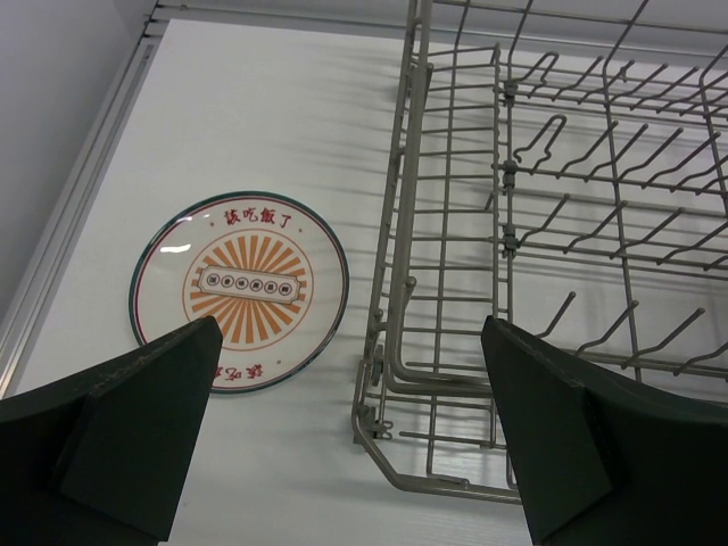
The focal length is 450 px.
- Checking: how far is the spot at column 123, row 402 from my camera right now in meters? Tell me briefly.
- 0.090 m from the camera.
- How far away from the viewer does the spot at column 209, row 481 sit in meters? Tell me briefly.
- 0.360 m.
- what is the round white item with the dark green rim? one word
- Plate
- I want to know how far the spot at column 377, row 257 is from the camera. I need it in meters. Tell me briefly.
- Somewhere near 0.419 m.
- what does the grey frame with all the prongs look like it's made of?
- It looks like metal wire, possibly with a grey coating.
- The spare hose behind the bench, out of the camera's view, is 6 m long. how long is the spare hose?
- The spare hose is 6 m long.
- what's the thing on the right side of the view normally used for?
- It's normally used to hold dishes, as in a dishwasher or for drying.
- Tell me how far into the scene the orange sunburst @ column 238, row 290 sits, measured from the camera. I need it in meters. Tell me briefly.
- The camera is 0.421 m from the orange sunburst @ column 238, row 290.
